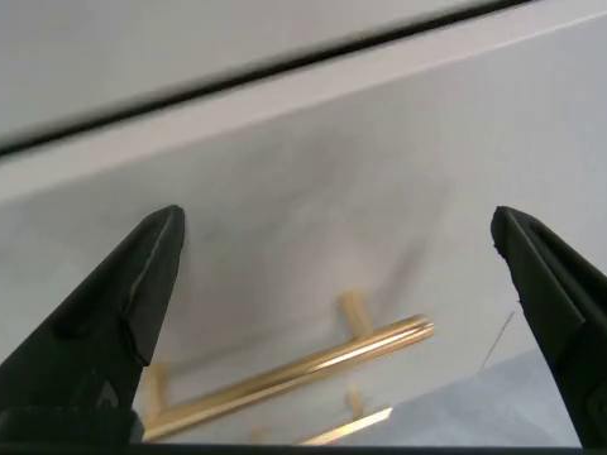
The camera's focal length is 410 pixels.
**Camera distance of pixel column 498, row 426, in centimeters? Round it. Don't use digits.**
fifty-six centimetres

**Camera distance of pixel column 62, row 28, in centimeters? Round it. Don't use digits.**
twelve centimetres

**Camera distance of pixel column 491, row 430, in centimeters? Round it. Don't use digits.**
fifty-six centimetres

**Camera distance of pixel column 482, row 427, in centimeters? Round it. Don't use digits.**
fifty-six centimetres

**Camera distance of pixel column 79, row 18, in centimeters? Round it. Don't use digits.**
twelve centimetres

**Camera distance of pixel column 1, row 92, in centimeters? Round it. Don't use digits.**
thirteen centimetres

**If I drew a straight line from pixel column 498, row 426 to pixel column 79, row 18, how long would it be, in centimeters? Round it. Don't use digits.**
sixty-five centimetres

**Let me check the distance from pixel column 415, row 431 to pixel column 62, row 28. [centimeters] Round it. Don't use digits.**
sixty-one centimetres

